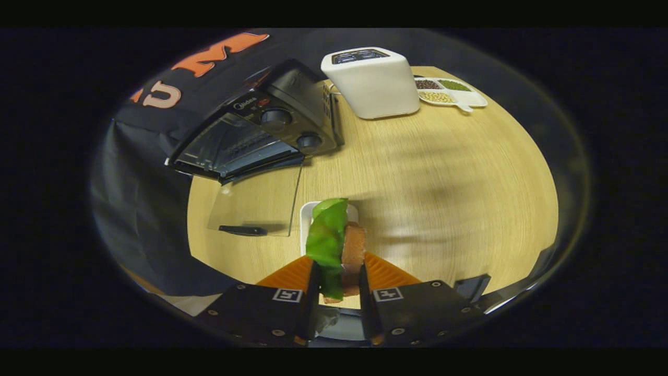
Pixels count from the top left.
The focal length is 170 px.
At which pixel can you see a small white plate, and how far away, in centimeters?

column 305, row 219, 23.3 centimetres

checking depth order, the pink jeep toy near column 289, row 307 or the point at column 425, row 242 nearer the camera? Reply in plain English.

I don't see the pink jeep toy anywhere in the frame.

8 centimetres: is the food near column 334, row 240 farther than that from the camera?

yes

